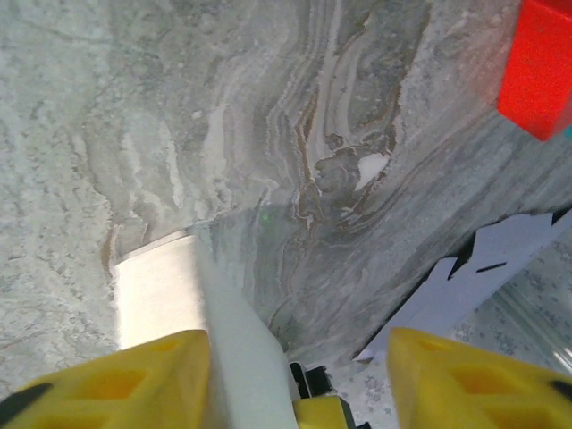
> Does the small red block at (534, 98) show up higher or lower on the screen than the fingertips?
Higher
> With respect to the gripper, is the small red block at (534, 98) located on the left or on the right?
Right
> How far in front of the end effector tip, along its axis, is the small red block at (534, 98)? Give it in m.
0.088 m
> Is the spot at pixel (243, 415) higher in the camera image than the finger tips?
No
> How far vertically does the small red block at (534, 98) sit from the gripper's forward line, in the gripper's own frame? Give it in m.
Up by 0.053 m
